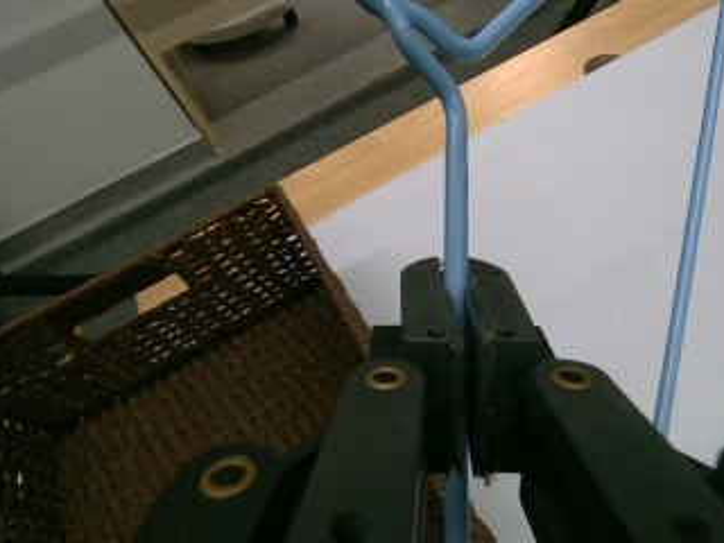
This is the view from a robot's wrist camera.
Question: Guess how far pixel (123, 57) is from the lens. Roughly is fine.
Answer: 4 ft

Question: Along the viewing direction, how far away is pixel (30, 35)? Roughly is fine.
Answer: 4 ft

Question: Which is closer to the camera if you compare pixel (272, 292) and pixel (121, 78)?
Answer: pixel (272, 292)

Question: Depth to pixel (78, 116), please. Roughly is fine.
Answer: 4 ft

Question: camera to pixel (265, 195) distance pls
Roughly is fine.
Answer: 1 ft

